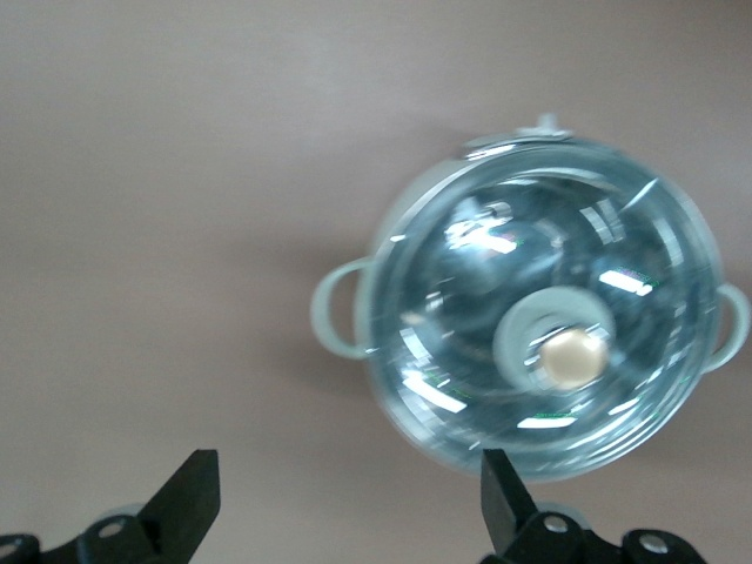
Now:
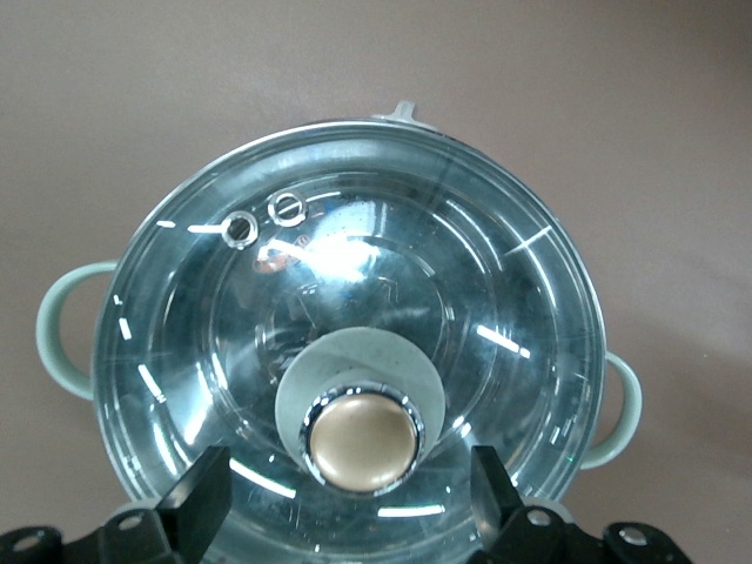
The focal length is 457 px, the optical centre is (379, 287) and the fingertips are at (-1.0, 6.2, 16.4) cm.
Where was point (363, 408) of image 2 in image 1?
[572, 337]
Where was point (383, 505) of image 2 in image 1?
[575, 404]
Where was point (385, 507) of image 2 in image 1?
[576, 405]
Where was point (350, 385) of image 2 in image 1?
[560, 325]
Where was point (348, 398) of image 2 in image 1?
[559, 333]
